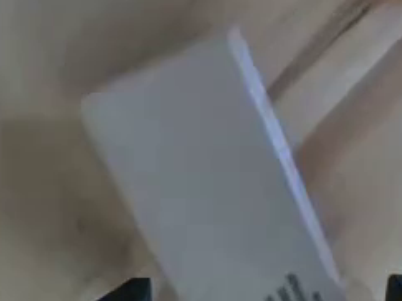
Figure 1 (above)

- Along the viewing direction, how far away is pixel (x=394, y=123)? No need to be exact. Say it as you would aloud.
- one hundred twelve millimetres
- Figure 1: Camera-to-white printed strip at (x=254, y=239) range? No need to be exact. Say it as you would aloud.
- one hundred millimetres
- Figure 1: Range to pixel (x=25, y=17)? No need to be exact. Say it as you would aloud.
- one hundred one millimetres
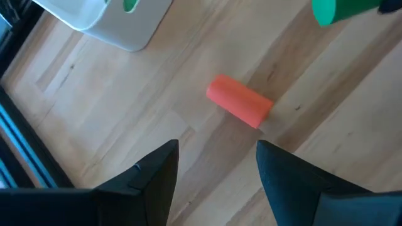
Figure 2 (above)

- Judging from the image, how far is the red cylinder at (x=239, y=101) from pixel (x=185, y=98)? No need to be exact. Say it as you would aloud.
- seventy millimetres
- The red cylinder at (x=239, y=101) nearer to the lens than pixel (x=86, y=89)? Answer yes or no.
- yes
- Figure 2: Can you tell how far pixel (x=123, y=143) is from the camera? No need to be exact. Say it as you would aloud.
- two hundred fifty-eight millimetres
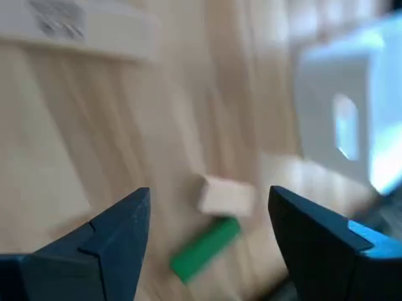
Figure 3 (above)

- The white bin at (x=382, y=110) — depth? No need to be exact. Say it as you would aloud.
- three hundred eighty-three millimetres
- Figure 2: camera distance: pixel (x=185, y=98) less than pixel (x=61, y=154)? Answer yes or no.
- yes
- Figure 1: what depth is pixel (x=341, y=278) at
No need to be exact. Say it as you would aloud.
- one hundred seventeen millimetres
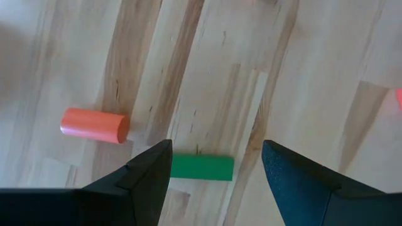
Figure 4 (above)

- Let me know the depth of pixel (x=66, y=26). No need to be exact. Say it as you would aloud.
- two hundred twenty-six millimetres
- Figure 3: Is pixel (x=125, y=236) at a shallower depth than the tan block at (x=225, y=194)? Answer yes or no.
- yes
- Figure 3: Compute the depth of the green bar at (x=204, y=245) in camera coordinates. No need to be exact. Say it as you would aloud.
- two hundred fifty-five millimetres
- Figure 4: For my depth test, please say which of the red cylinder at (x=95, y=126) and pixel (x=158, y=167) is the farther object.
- the red cylinder at (x=95, y=126)
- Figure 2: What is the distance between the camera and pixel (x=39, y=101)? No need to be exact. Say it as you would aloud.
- three hundred ten millimetres
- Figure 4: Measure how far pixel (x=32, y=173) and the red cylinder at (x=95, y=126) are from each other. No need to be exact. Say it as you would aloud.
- one hundred thirteen millimetres
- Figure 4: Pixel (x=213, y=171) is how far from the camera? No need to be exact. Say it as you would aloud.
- two hundred thirteen millimetres
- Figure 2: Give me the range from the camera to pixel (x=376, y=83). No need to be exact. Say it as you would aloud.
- one hundred eighty-two millimetres
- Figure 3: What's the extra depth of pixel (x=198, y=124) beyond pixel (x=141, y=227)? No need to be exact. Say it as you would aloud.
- one hundred forty-six millimetres
